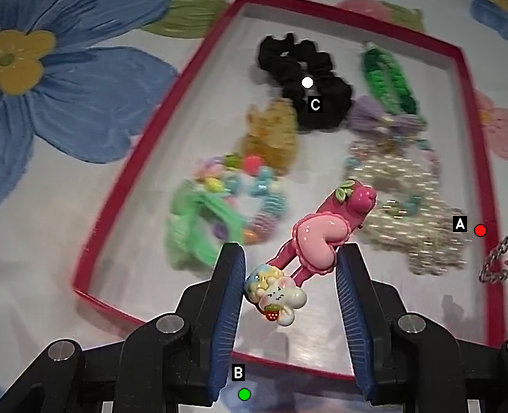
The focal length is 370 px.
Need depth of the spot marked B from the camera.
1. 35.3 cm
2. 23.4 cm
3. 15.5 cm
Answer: 3.
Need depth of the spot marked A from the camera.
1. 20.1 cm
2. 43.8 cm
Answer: 1.
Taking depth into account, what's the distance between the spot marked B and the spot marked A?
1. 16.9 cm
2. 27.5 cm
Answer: 1.
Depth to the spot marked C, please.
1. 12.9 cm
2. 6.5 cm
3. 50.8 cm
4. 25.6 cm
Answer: 4.
